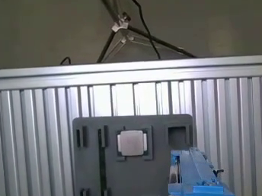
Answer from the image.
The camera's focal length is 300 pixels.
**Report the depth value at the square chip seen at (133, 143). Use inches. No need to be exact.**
Approximately 20 inches.

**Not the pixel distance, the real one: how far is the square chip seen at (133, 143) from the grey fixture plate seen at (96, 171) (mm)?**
About 84 millimeters, straight-line.

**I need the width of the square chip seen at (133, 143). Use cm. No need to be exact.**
That'd be about 5 centimeters.

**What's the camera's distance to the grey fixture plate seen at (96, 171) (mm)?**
Somewhere near 517 millimeters.

